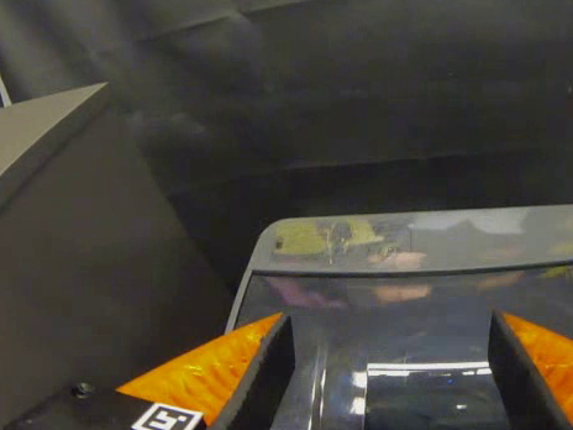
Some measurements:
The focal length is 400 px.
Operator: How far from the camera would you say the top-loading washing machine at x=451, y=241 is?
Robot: 35 centimetres
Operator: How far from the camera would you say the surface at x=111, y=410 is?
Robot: 8 centimetres
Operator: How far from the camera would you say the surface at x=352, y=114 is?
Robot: 75 centimetres
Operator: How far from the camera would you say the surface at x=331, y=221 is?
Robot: 41 centimetres
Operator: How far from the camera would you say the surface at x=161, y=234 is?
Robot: 35 centimetres
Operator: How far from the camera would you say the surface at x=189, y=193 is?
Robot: 94 centimetres
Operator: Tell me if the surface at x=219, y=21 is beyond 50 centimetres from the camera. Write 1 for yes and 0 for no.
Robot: 1
